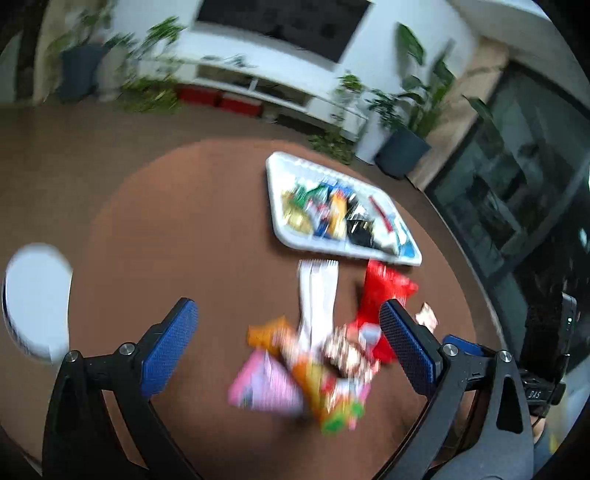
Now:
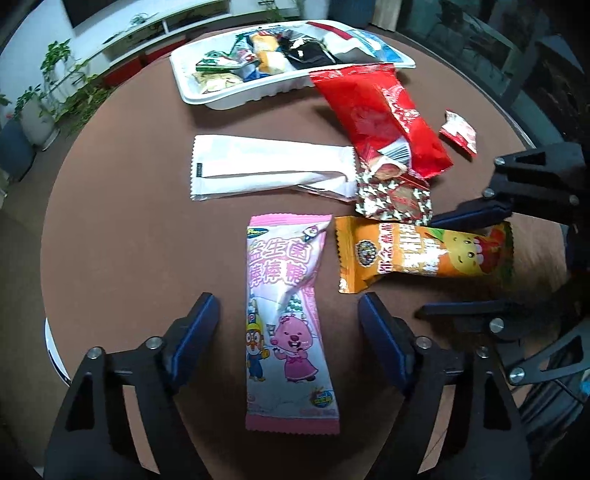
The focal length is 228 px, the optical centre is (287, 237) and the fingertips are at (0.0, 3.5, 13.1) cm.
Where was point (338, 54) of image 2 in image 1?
[377, 240]
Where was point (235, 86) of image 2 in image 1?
[308, 237]
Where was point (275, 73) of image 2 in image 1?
[334, 238]
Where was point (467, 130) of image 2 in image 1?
[431, 323]
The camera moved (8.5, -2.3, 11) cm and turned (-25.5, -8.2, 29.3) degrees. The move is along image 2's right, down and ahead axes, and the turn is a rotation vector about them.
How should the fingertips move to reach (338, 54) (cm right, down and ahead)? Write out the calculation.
Same point in image 1: (377, 240)
Lens distortion: too large to triangulate
Estimated depth: about 18.0 cm
Right of the camera: about 5.4 cm
Down from the camera: about -19.4 cm
From the fingertips = (right, down, depth) - fingertips = (5.4, -19.4, 18.0) - (0.0, 3.5, 13.1) = (5.4, -22.9, 4.9) cm
Would closing now pinch that exact spot? no
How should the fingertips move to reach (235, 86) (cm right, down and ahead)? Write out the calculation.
Same point in image 1: (308, 237)
Lens distortion: too large to triangulate
Estimated depth: about 15.7 cm
Right of the camera: about -4.4 cm
Down from the camera: about -12.6 cm
From the fingertips = (right, down, depth) - fingertips = (-4.4, -12.6, 15.7) - (0.0, 3.5, 13.1) = (-4.4, -16.1, 2.6) cm
Would closing now pinch that exact spot? no
